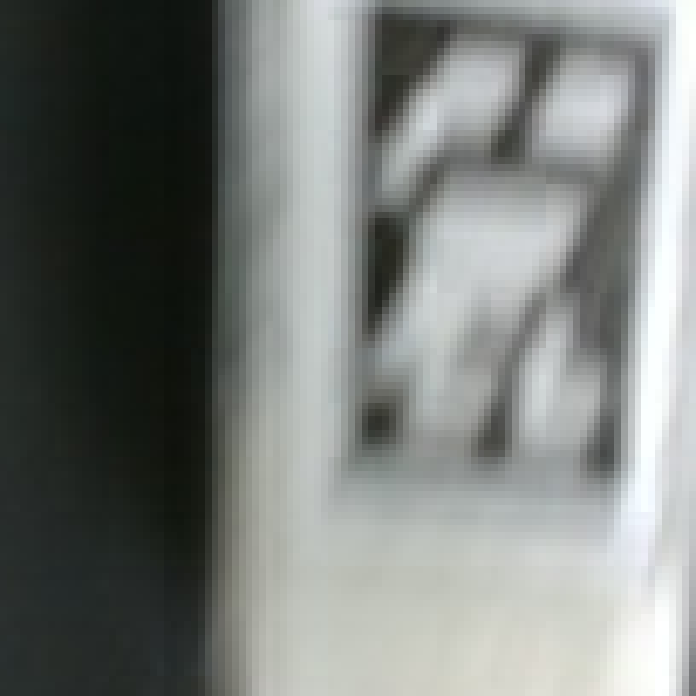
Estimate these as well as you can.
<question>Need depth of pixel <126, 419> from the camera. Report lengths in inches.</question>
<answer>4.1 inches</answer>
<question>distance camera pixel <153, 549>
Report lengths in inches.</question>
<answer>4.2 inches</answer>
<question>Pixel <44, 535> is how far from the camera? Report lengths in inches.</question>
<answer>4.1 inches</answer>
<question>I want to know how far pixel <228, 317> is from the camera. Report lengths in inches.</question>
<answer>4.1 inches</answer>
